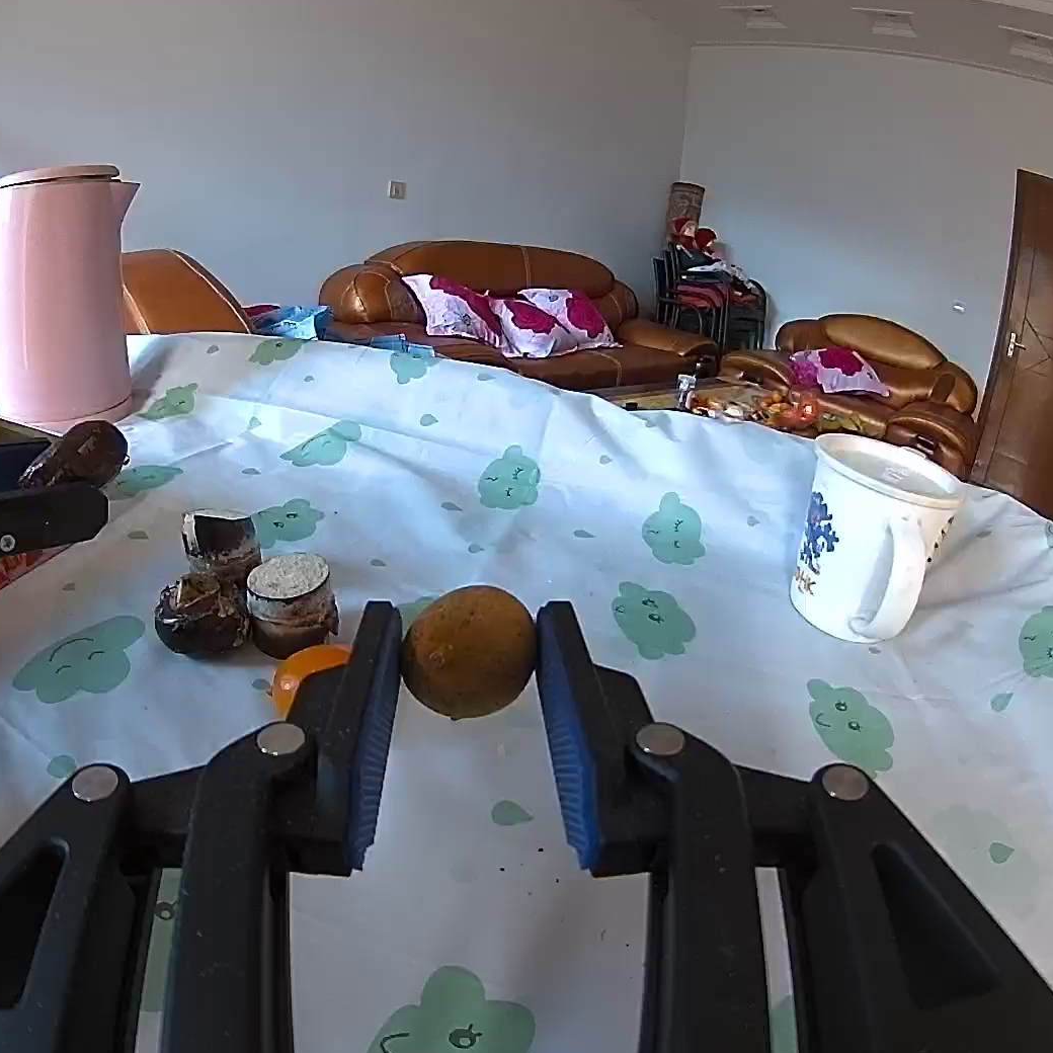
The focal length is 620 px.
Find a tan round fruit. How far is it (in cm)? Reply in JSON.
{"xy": [469, 646], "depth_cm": 10.9}
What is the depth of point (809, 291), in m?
3.695
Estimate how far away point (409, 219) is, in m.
3.034
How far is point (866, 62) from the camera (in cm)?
295.3
